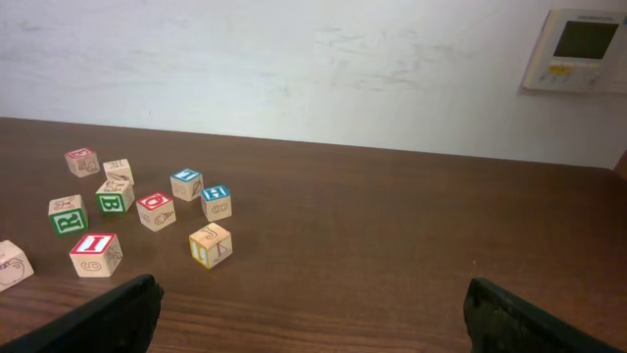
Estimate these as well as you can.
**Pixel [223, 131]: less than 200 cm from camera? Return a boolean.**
True

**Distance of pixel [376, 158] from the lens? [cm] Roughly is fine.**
It's 59 cm away.

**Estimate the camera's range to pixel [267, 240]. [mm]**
I'd estimate 370 mm.

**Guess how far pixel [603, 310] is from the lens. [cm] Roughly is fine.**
It's 31 cm away.

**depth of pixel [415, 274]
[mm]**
Close to 341 mm.

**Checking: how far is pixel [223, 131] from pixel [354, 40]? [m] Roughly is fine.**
~0.30 m

